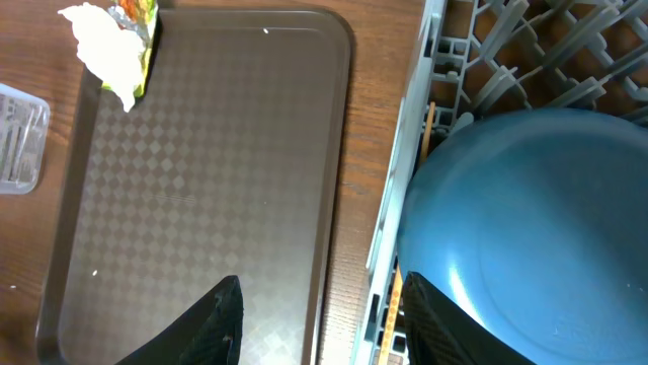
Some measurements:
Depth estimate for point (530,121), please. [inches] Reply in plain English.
From the lens, point (530,121) is about 8.3 inches away.
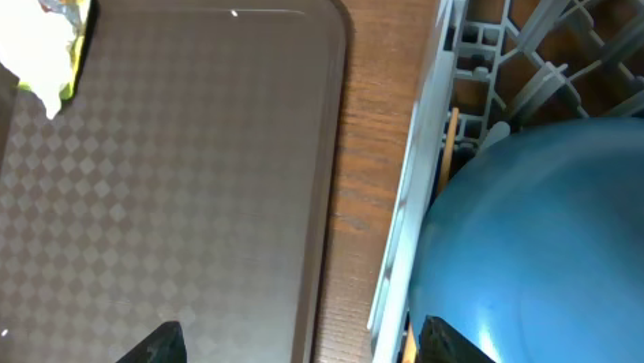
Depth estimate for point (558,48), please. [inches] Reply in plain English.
From the lens, point (558,48) is about 12.6 inches away.
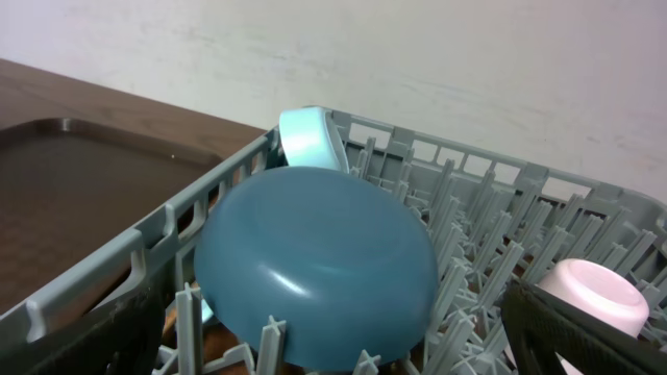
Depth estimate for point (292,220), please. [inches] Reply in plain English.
From the lens, point (292,220) is about 9.7 inches away.
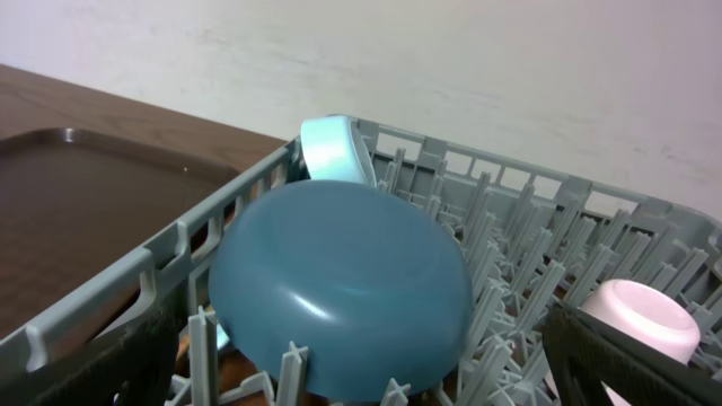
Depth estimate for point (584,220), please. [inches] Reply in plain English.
From the lens, point (584,220) is about 18.1 inches away.
